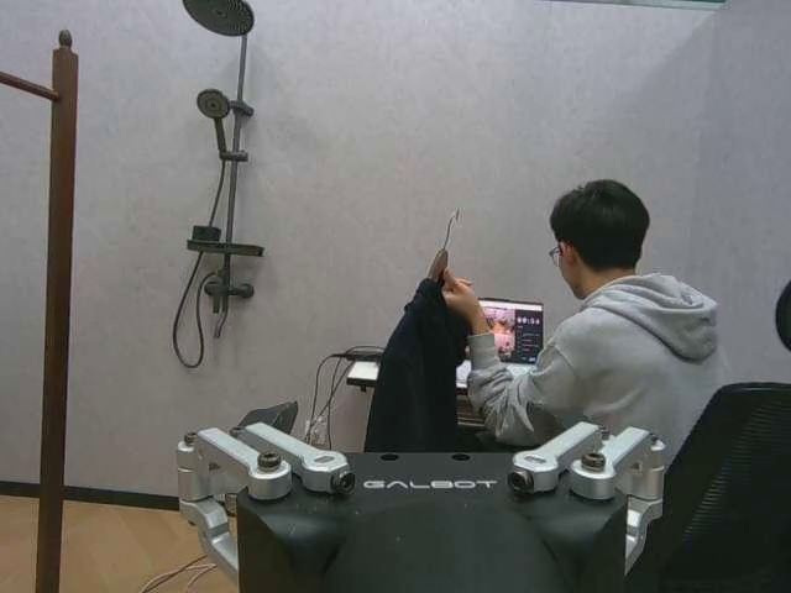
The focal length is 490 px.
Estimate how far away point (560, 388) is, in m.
0.916
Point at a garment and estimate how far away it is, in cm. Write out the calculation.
Location: (638, 358)
Edge pixels: (472, 367), (727, 367)
Apparent size = 727 − 472 = 255 px
Real size ≈ 49.1 cm
Distance = focal length × real size ÷ apparent size = 490 × 49.1 ÷ 255 = 94.3 cm
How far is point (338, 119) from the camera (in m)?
1.949
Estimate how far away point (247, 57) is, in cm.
195.3
